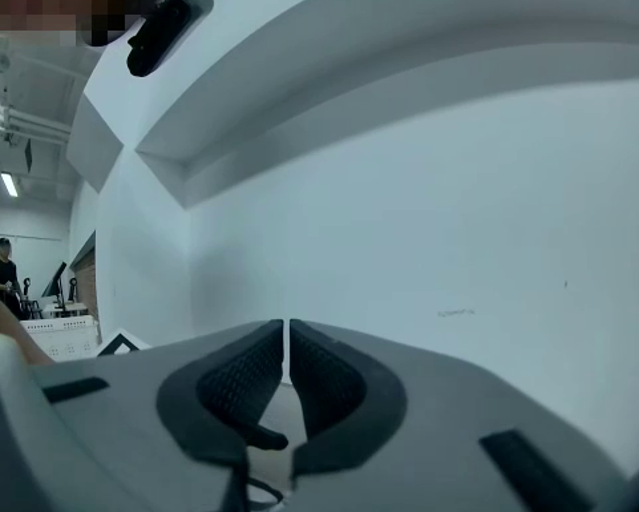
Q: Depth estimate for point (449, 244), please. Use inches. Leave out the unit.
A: 10.1
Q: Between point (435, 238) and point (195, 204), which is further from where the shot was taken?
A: point (195, 204)
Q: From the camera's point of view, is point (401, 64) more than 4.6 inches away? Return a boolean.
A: True
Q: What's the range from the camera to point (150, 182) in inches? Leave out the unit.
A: 14.9
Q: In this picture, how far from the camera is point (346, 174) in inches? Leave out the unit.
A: 11.9
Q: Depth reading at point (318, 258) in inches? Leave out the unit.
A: 13.0
